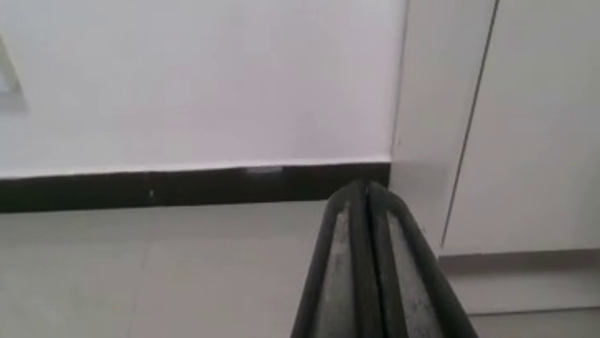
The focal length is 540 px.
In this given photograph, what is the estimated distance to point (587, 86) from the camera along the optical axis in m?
0.466

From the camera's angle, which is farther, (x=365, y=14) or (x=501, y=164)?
(x=365, y=14)

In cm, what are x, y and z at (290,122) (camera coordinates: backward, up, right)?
(-74.5, 6.1, -1.4)

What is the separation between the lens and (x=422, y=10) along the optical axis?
1.917ft

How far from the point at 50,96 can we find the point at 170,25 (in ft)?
0.606

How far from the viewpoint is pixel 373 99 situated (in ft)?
2.404

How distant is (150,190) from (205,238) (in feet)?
0.348

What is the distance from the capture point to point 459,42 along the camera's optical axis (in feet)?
1.556

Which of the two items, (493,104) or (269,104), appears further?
(269,104)

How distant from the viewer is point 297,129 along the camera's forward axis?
2.464ft

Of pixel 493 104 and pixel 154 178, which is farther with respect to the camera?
pixel 154 178

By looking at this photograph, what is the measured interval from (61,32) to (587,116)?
0.577m

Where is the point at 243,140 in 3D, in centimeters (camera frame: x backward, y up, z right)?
(-75.7, 3.7, -8.0)

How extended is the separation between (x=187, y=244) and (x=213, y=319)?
128 millimetres

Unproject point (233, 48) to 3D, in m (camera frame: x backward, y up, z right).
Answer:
(-0.681, 0.146, -0.083)

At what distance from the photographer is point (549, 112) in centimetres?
47.9

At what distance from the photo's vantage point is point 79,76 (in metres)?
0.687

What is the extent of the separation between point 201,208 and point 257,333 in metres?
0.229

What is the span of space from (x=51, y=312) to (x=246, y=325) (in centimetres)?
24.7

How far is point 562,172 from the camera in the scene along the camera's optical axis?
20.71 inches

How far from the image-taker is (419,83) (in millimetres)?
609
